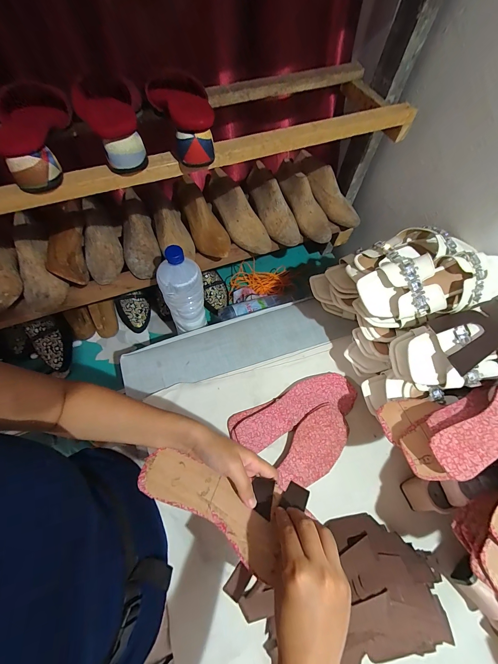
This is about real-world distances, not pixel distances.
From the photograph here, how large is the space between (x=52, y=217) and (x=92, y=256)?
134 millimetres

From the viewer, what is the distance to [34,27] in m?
0.464

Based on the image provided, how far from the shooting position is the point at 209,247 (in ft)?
2.037

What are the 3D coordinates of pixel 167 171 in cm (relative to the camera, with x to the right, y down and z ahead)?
(-11.6, -23.0, 40.6)

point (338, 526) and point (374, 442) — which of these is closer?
point (338, 526)

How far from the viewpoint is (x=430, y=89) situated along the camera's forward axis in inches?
21.72

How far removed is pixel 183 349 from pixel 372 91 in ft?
2.154

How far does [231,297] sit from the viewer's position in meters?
0.824

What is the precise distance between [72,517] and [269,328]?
17.95 inches

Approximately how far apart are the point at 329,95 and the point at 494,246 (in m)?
0.467

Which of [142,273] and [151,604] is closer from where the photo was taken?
[151,604]

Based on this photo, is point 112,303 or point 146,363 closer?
point 146,363

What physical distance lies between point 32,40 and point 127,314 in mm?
530

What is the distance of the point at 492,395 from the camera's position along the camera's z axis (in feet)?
1.288

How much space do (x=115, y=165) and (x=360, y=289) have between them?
393 millimetres

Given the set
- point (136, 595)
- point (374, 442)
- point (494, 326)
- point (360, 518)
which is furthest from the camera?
point (374, 442)

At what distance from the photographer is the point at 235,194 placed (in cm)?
63.2

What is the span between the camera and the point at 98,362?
721 millimetres

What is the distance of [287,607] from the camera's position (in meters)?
0.238

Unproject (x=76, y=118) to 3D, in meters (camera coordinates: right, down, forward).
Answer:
(-0.265, -0.330, 0.437)

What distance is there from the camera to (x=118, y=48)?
20.71 inches

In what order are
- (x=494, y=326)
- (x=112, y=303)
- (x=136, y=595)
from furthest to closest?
(x=112, y=303) > (x=494, y=326) > (x=136, y=595)

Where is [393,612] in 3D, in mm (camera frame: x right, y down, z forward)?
(191, 370, 373)
